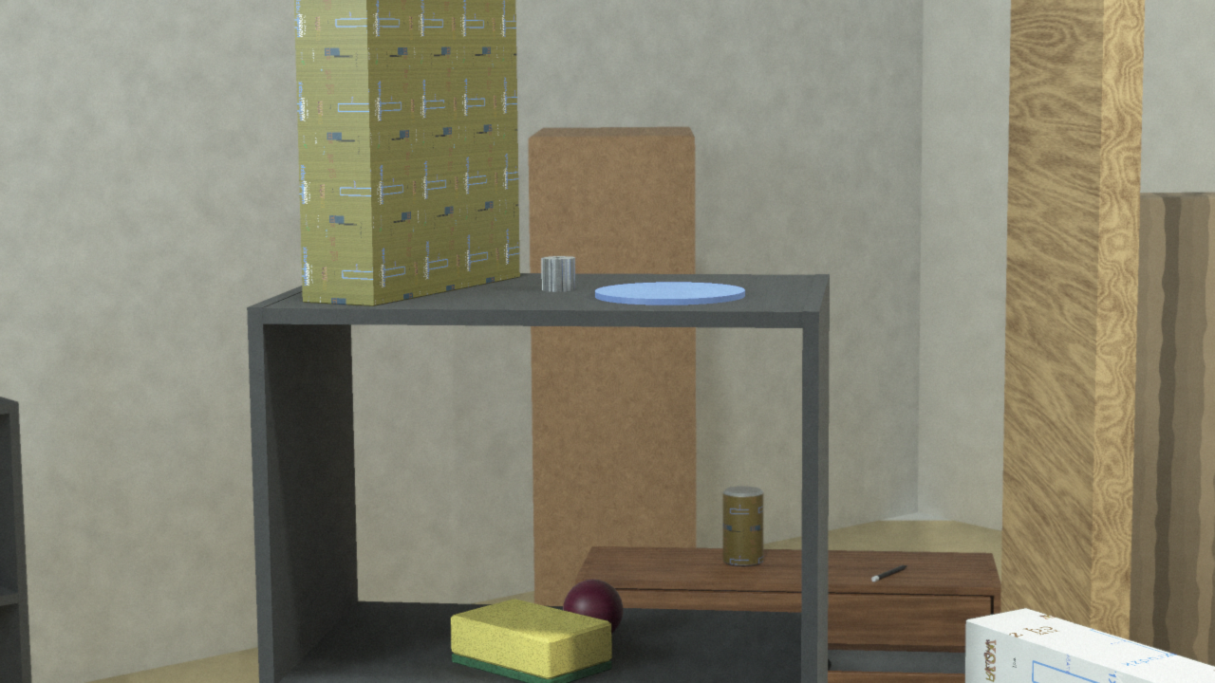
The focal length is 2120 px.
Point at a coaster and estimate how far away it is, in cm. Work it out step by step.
Position in the image: (669, 293)
Opposite edges: (595, 293), (744, 293)
Apparent size = 744 - 595 = 149 px
Actual size ≈ 9.8 cm
Depth = focal length * actual size / apparent size = 2120 * 9.8 / 149 = 139.4 cm
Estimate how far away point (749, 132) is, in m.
5.511
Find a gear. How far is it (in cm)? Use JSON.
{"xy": [558, 273], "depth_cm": 144.6}
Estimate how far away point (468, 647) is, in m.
1.443
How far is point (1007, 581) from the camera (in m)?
2.874
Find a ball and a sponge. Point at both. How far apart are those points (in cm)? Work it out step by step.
Ball: pixel (595, 601), depth ≈ 149.0 cm
Sponge: pixel (531, 642), depth ≈ 140.0 cm
Gap across the image ≈ 4.5 cm
Depth gap = 149.0 - 140.0 = 9.0 cm
Total distance = sqrt(gap across the image^2 + depth gap^2) = sqrt(4.5^2 + 9.0^2) = 10.1 cm
